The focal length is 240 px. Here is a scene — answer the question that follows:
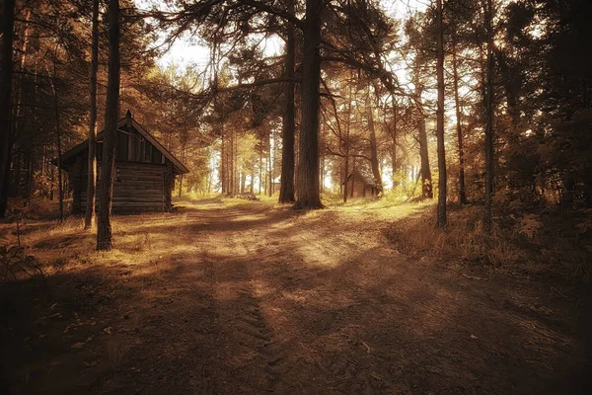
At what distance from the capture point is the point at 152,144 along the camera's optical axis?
1605 cm

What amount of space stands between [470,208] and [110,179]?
11.9m

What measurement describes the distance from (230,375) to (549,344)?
3.66 meters

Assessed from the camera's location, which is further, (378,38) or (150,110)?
(150,110)

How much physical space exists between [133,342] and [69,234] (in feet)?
26.6

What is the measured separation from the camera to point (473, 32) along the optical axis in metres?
11.7

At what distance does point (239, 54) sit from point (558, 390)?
15.8m

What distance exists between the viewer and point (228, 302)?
12.7 feet

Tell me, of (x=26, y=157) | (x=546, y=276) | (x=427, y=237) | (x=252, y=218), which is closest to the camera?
(x=546, y=276)

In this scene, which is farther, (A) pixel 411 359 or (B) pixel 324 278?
(B) pixel 324 278

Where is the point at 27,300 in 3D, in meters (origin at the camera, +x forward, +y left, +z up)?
(3.47, 3.83, -1.47)

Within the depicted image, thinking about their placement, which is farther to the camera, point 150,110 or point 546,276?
point 150,110

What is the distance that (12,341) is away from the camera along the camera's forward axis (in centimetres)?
260

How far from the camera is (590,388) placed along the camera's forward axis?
7.31 feet

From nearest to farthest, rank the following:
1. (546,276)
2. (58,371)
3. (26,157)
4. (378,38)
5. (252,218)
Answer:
(58,371) → (546,276) → (378,38) → (252,218) → (26,157)

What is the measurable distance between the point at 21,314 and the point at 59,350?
3.76 feet

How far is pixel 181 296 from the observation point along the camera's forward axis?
13.2ft

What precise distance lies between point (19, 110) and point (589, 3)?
25571 mm

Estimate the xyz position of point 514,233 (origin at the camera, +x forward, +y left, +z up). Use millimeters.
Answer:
(6230, -5599, -923)

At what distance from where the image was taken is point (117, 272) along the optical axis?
495 centimetres

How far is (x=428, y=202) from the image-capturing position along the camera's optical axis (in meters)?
14.0

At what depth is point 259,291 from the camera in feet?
14.3

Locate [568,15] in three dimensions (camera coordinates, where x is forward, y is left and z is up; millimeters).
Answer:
(5691, -6384, 4260)
